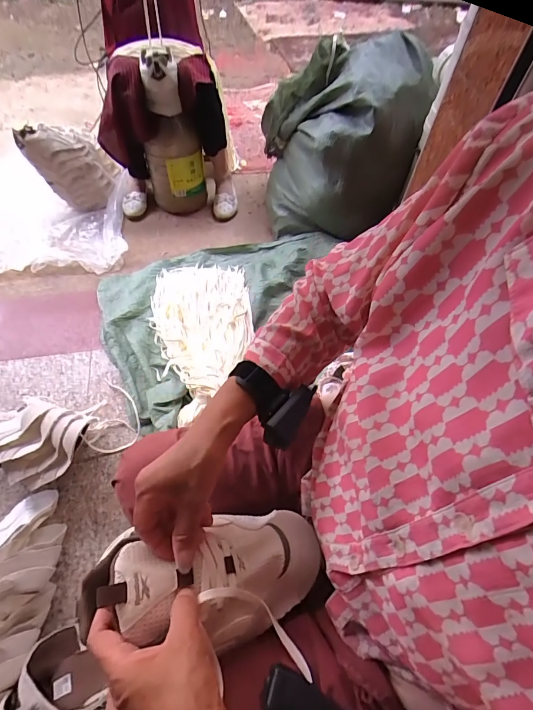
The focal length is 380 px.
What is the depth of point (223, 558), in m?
0.34
